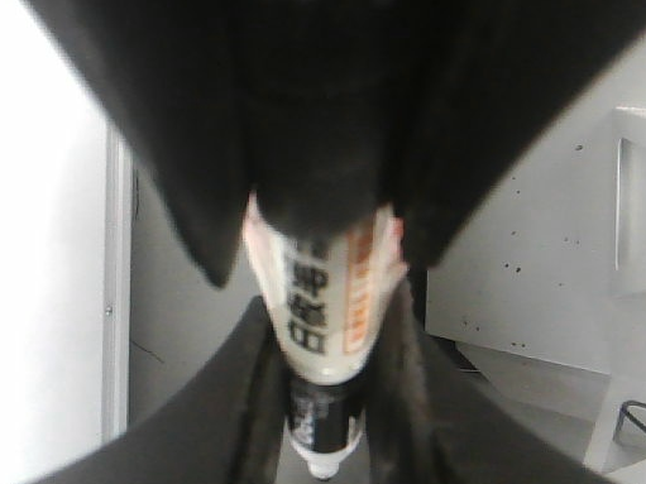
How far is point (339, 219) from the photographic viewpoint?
0.074m

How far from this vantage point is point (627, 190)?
18.96 inches

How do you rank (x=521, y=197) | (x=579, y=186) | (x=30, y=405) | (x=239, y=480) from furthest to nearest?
1. (x=521, y=197)
2. (x=579, y=186)
3. (x=30, y=405)
4. (x=239, y=480)

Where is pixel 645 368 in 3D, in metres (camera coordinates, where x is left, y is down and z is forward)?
(-0.228, 0.089, 0.447)

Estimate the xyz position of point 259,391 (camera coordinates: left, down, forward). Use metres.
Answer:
(0.009, 0.021, 0.088)

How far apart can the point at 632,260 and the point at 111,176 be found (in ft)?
1.220

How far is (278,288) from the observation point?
0.092m

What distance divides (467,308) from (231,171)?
2.322 feet

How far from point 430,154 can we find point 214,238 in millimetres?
27

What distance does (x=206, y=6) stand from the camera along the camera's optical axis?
0.046 m

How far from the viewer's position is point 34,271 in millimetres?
337

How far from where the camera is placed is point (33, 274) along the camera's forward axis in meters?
0.336

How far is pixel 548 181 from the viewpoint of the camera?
0.575 meters

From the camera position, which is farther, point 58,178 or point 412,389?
point 58,178

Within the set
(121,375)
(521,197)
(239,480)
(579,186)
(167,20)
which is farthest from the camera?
(521,197)

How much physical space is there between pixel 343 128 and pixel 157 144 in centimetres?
1.7

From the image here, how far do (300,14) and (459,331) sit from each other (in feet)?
2.434

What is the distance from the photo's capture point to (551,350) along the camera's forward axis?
56.3cm

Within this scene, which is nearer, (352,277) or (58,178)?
(352,277)

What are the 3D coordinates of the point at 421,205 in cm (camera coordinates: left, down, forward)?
(-1.1, -0.4, 6.7)

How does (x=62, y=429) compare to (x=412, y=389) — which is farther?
(x=62, y=429)

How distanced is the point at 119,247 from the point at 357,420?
29.8 centimetres

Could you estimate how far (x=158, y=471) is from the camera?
0.066 metres
